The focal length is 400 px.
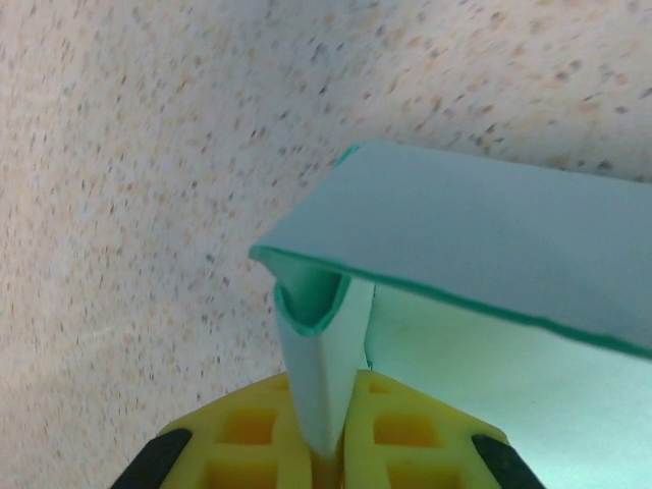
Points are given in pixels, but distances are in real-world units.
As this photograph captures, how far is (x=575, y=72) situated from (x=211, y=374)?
16.3 cm

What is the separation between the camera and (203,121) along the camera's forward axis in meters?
0.150

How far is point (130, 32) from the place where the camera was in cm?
16.3

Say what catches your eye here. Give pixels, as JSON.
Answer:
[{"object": "paper box", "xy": [324, 346]}]

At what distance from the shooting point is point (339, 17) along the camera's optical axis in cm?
11.6

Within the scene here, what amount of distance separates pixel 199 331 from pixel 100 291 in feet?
0.240

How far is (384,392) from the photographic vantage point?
78 mm

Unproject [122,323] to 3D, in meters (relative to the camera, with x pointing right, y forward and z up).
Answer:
(-0.102, 0.198, -0.040)

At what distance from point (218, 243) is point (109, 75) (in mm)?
94

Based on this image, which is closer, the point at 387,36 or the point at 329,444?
the point at 329,444

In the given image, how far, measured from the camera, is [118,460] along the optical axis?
0.222m

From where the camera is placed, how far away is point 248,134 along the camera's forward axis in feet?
0.459

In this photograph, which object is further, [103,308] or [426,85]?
[103,308]

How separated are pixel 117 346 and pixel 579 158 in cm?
21.4

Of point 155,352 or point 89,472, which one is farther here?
point 89,472

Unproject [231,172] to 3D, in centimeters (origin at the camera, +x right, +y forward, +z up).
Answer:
(-3.5, 14.6, 2.6)

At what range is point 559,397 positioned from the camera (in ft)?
0.318

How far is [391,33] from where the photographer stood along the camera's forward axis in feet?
0.358
